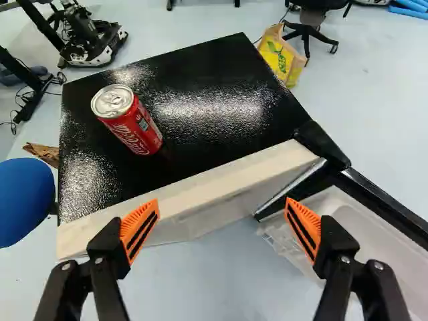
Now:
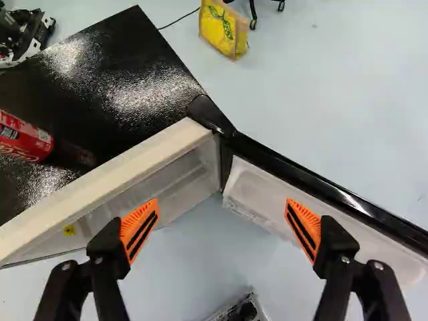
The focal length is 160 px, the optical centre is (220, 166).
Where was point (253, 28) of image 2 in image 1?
[305, 65]
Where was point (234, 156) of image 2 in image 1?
[333, 187]
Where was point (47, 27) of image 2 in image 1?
[120, 38]
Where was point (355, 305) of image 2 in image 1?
out of view
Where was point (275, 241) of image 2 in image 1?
[307, 285]
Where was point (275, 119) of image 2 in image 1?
hidden
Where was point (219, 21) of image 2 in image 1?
[275, 55]
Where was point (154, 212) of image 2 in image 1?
on the gripper
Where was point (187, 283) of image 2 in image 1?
[204, 309]
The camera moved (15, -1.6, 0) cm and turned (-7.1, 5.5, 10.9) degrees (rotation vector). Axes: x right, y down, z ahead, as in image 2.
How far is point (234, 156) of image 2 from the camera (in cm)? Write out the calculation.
In image 1: (333, 187)
Lens distortion: small
Corrected for the turn = (333, 187) rotated by (7.1, -5.5, -10.9) degrees = (311, 148)
Disparity in x = 311 − 234 = 77 px
Pixels from centre = 311 − 220 = 91 px
Depth = (focal length × move right − pixels from centre × move ahead) / disparity = (160 × 15 − 91 × 0) / 77 = (2400 − 0) / 77 = 2400 / 77 = 31.2 cm
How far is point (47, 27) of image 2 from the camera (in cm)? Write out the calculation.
In image 1: (120, 38)
Lens distortion: too large to triangulate
Estimated depth ≈ 142.2 cm
